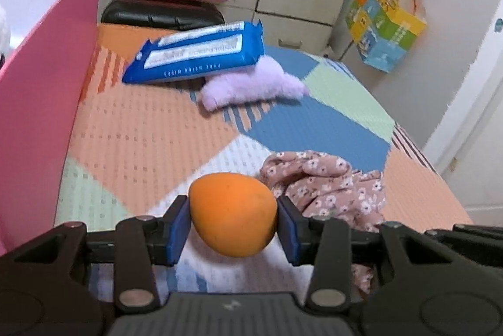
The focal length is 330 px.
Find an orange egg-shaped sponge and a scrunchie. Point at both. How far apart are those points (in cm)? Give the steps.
Orange egg-shaped sponge: at (231, 213), depth ≈ 13.8 cm
Scrunchie: at (327, 183), depth ≈ 17.5 cm
Gap in the image plane ≈ 5.4 cm
Depth gap = 17.5 - 13.8 = 3.7 cm
Distance = √(gap in the image plane² + depth gap²) = √(5.4² + 3.7²) = 6.5 cm
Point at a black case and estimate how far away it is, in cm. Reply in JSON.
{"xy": [161, 16], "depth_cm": 84.6}
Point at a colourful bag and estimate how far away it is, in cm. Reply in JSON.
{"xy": [387, 25], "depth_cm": 78.1}
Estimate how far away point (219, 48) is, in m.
0.282
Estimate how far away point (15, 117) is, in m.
0.095
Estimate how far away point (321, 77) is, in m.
0.416
